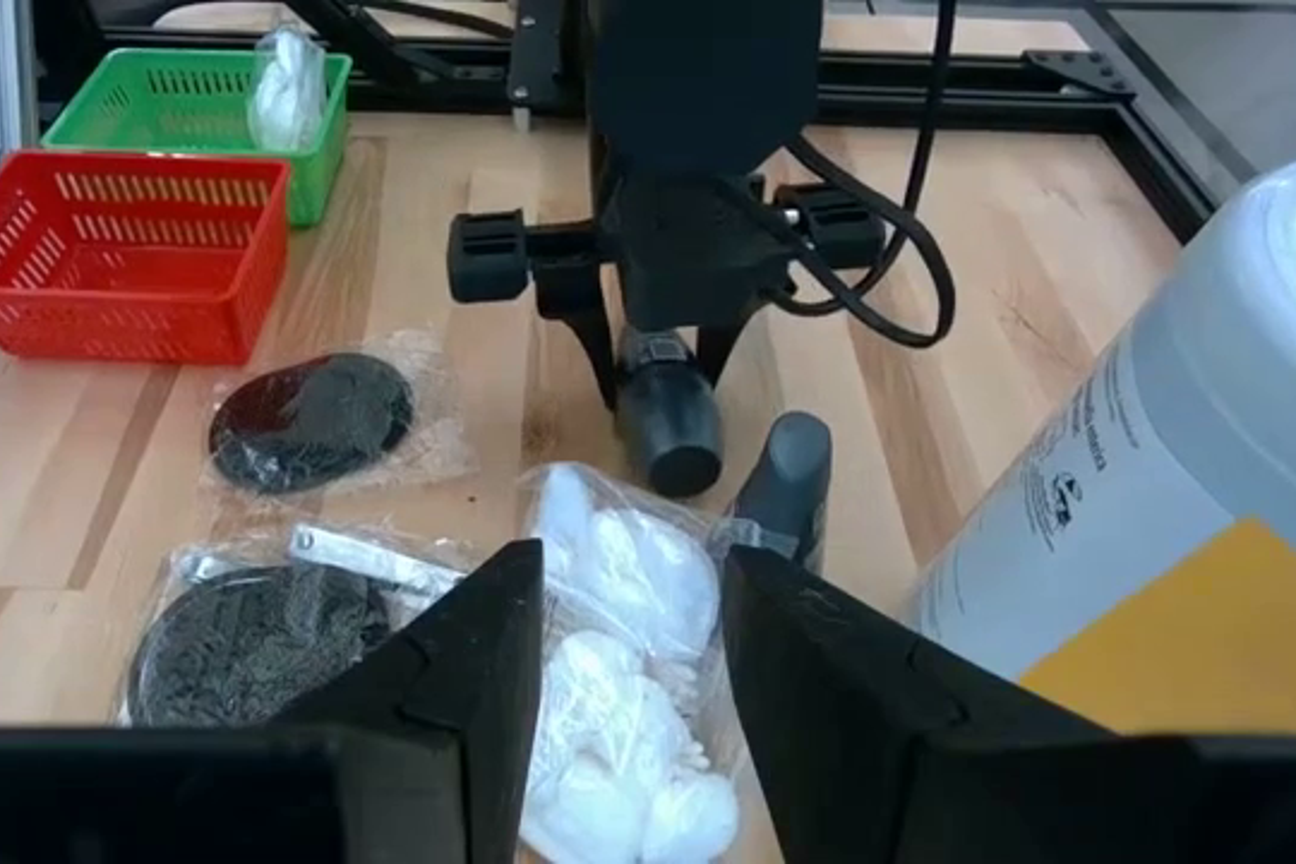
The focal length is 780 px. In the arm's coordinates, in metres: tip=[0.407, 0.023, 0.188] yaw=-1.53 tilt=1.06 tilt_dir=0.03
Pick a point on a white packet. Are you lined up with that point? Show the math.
White packet: pixel (620, 757)
Where the gripper would land, going straight down: below the image
Error right in the image ≈ 0.013 m
Error up in the image ≈ 0.026 m
Image right, in the arm's axes = (cos(yaw), sin(yaw)) = (cos(-1.53), sin(-1.53)) = (0.041, -0.999)
Image up, in the arm's axes = (-sin(yaw), cos(yaw)) = (0.999, 0.041)
Move = error right × image right + error up × image up = 0.013 × (0.041, -0.999) + 0.026 × (0.999, 0.041) = (0.027, -0.012) m
New position = tip + move = (0.407, 0.023) + (0.027, -0.012) = (0.434, 0.011) m
Distance to move = √(0.027² + (-0.012)²) = 0.030 m
Lined up (within 0.02 m)? 0.030 ≥ 0.02, so no
